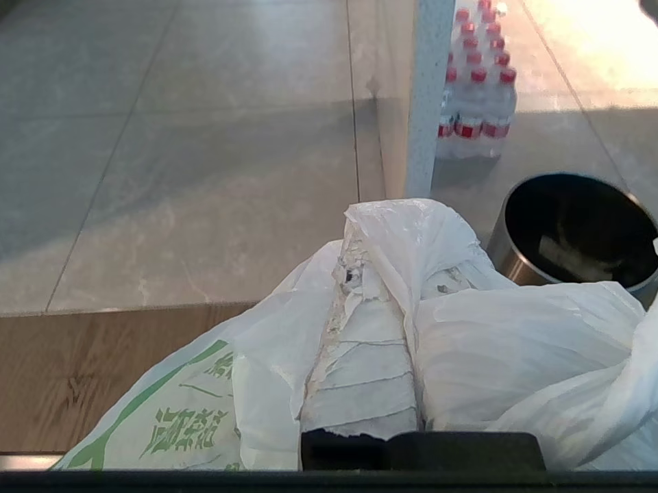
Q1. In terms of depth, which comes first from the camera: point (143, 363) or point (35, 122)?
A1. point (143, 363)

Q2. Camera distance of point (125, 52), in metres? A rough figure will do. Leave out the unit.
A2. 1.4

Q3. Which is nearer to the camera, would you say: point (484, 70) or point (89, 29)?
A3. point (484, 70)

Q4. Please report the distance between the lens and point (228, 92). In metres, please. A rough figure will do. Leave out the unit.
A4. 1.3

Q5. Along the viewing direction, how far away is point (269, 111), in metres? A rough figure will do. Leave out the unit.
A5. 1.2

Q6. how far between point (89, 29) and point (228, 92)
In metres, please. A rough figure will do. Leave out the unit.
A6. 0.6

